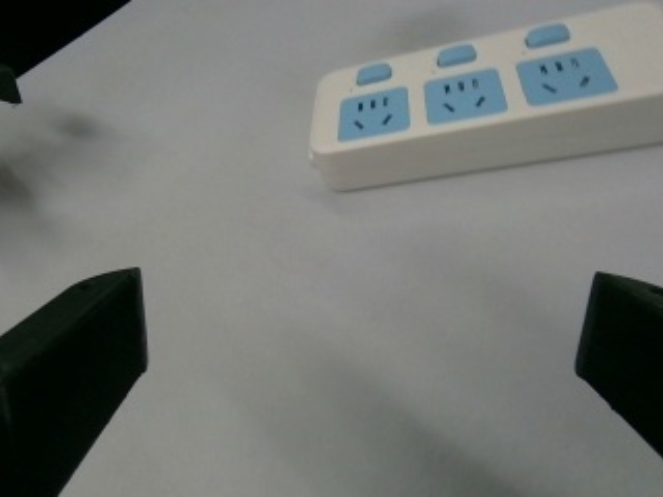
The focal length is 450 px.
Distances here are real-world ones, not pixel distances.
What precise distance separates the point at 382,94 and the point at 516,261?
105 mm

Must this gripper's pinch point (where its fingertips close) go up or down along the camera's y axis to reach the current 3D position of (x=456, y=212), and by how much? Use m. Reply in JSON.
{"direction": "up", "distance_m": 0.023}

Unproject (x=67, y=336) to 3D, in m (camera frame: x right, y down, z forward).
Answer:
(-0.041, 0.014, 0.067)

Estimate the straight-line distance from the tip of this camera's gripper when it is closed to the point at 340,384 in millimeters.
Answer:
77

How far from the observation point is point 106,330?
78 millimetres

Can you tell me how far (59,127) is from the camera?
0.38 m

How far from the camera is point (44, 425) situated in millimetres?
62

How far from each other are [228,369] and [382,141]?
0.400ft

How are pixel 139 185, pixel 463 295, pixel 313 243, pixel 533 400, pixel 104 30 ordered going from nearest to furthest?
1. pixel 533 400
2. pixel 463 295
3. pixel 313 243
4. pixel 139 185
5. pixel 104 30

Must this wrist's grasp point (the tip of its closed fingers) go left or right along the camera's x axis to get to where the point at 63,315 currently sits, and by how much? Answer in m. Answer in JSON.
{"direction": "left", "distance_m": 0.048}

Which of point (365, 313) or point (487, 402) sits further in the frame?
point (365, 313)

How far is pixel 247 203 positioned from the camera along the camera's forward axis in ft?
0.82

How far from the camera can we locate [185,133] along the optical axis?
0.31m

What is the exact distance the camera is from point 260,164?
0.27m

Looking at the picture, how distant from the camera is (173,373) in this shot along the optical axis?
200 millimetres

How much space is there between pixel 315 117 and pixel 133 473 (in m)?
0.18

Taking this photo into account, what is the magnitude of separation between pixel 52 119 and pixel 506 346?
0.42m

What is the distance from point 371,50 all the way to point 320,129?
0.12 meters

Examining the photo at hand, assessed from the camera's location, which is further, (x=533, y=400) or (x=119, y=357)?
(x=533, y=400)

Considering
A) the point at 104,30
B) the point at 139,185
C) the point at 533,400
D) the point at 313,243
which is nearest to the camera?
the point at 533,400

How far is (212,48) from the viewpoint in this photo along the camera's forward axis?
15.14 inches

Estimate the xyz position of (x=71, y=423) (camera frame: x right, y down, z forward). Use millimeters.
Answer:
(-40, 27, 68)

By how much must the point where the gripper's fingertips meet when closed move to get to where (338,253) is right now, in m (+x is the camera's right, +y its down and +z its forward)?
(-0.001, -0.004, 0.100)

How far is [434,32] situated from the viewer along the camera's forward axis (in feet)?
0.98

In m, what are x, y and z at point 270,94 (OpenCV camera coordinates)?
(-0.043, -0.108, 0.312)

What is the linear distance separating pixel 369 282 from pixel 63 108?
0.36 m

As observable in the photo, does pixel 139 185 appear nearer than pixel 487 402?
No
